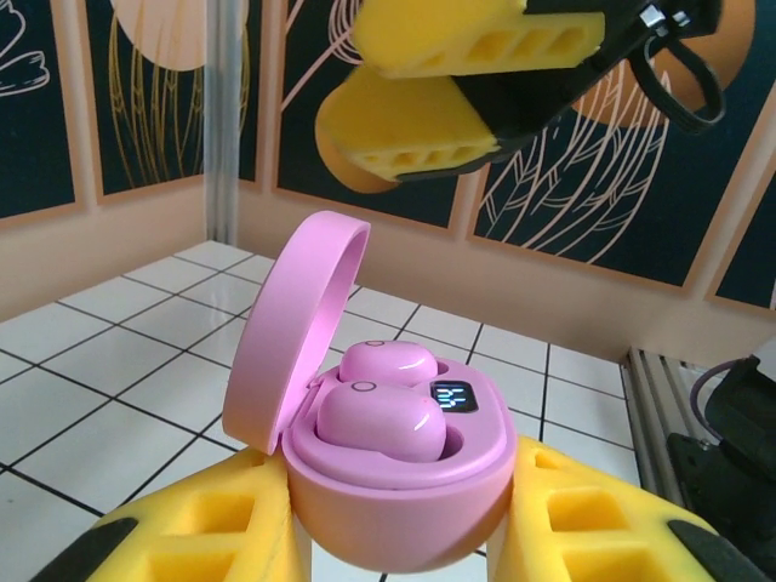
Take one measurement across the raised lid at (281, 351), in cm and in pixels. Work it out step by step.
Physical size: about 3.7 cm
Edge pixels: (245, 442), (336, 213)
Size in pixels = sqrt((336 - 245)^2 + (442 - 213)^2) = 246 px
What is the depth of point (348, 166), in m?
0.78
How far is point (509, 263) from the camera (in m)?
0.75
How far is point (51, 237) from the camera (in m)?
0.58
